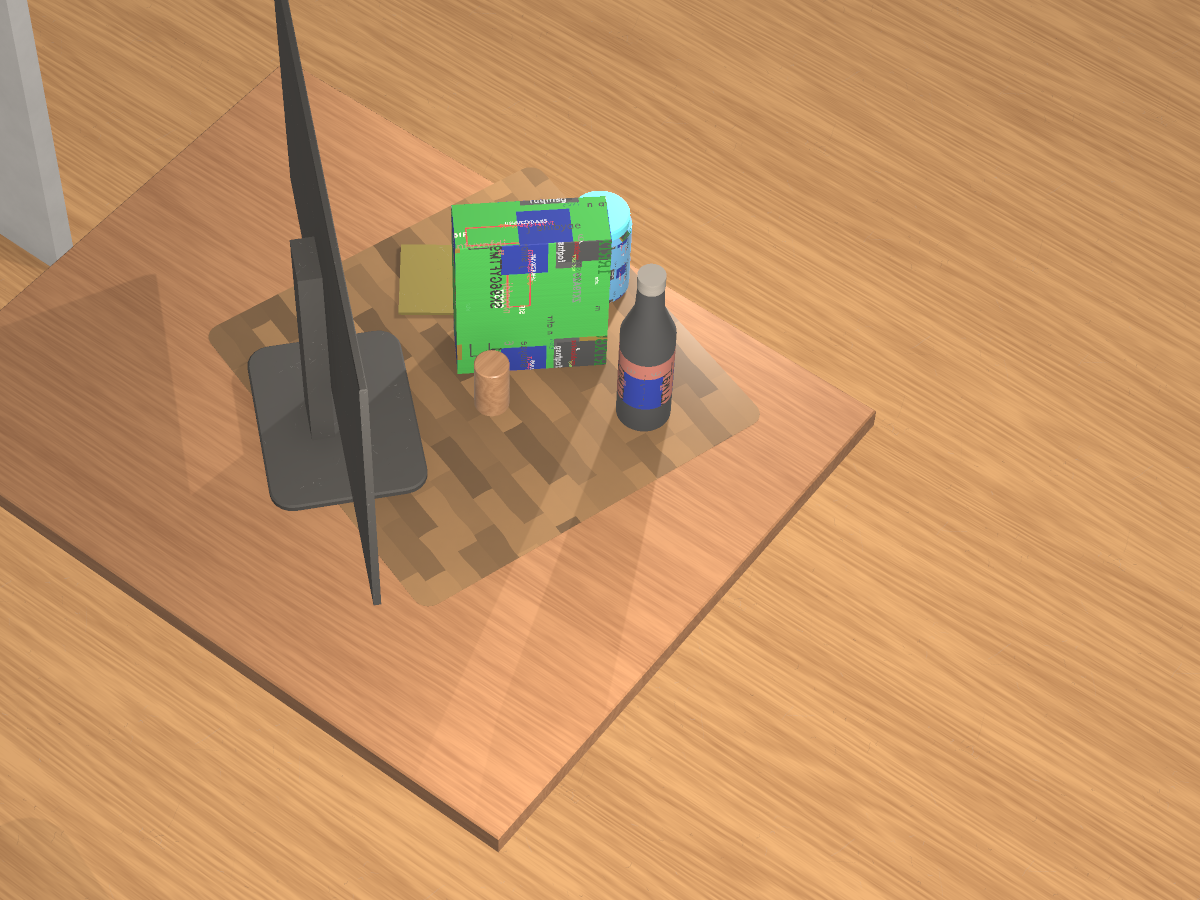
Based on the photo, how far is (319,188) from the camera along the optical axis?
277.1cm

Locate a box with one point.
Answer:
[532,282]

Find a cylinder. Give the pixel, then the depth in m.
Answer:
(491, 383), 3.106 m

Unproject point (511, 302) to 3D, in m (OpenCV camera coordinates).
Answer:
(-0.094, -0.157, 3.095)

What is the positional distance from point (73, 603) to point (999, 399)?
1.339m

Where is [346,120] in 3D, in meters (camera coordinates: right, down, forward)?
(-0.298, -0.387, 3.404)

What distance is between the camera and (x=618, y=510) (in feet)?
10.129

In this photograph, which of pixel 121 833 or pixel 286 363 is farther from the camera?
pixel 121 833

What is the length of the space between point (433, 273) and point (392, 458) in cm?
26.4

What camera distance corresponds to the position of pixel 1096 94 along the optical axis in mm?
4522

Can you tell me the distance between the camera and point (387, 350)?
3192mm

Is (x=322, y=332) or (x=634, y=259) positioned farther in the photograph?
(x=634, y=259)

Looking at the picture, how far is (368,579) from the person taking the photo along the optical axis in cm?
293.7

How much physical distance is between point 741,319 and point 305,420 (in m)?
1.235

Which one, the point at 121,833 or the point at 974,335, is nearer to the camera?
the point at 121,833

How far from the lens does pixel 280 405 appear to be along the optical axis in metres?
3.144

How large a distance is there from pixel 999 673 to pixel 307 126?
1488 millimetres

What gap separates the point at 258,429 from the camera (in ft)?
10.258

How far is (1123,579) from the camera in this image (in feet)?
13.089
